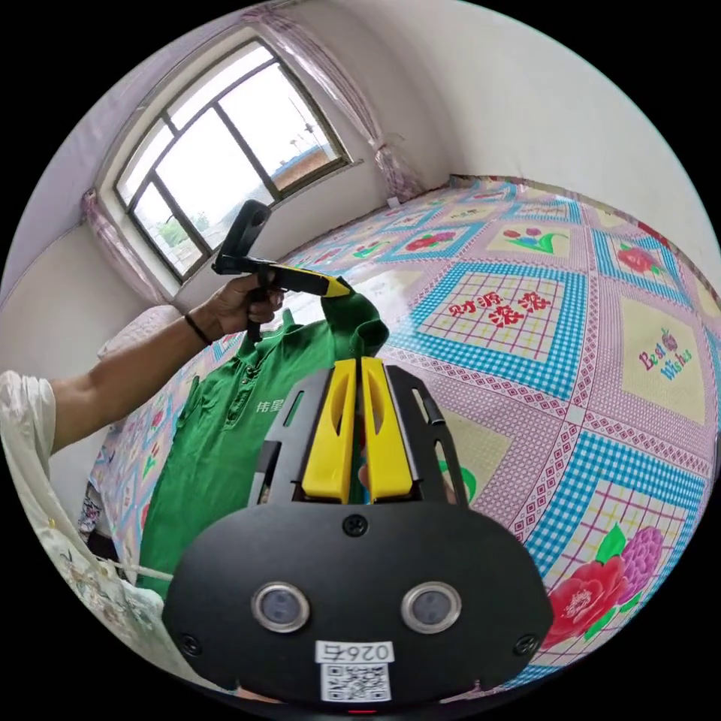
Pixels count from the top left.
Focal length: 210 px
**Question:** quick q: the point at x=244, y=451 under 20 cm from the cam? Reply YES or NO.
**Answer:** NO

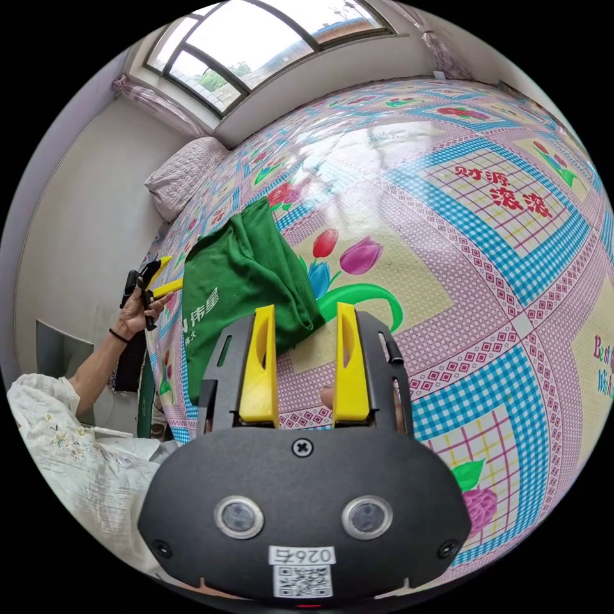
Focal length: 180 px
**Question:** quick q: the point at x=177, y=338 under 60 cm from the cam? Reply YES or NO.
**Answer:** YES

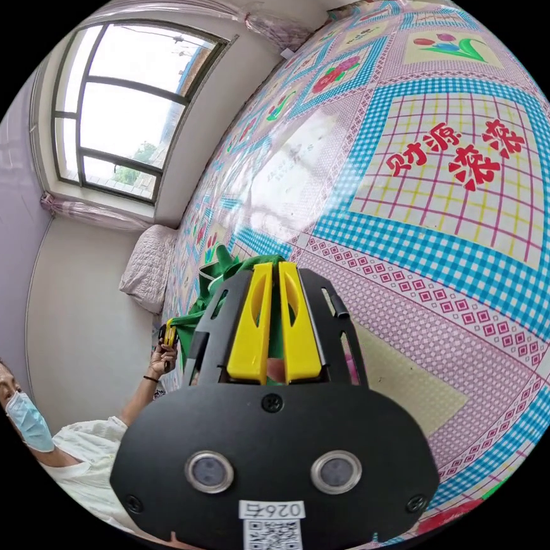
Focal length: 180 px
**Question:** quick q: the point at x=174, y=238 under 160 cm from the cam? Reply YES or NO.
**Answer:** NO

